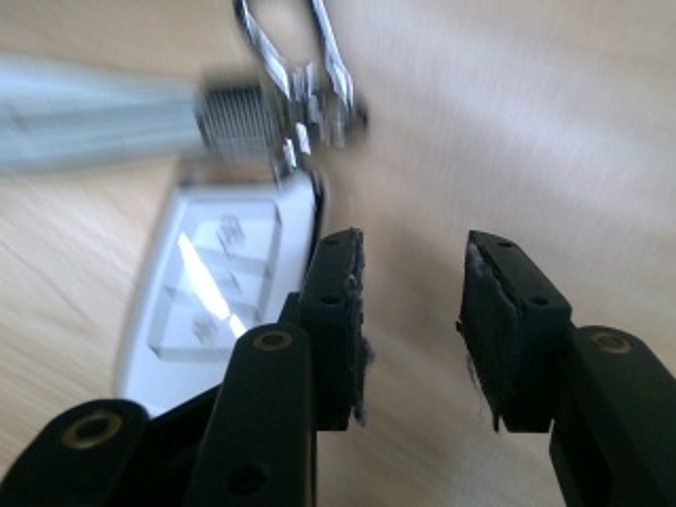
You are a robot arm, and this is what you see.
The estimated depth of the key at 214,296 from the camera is 0.119 meters.
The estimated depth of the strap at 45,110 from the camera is 0.118 meters.
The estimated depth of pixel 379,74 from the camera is 0.114 meters.
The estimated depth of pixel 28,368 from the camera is 0.121 meters.
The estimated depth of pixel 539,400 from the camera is 0.073 meters.
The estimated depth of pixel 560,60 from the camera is 0.112 meters.
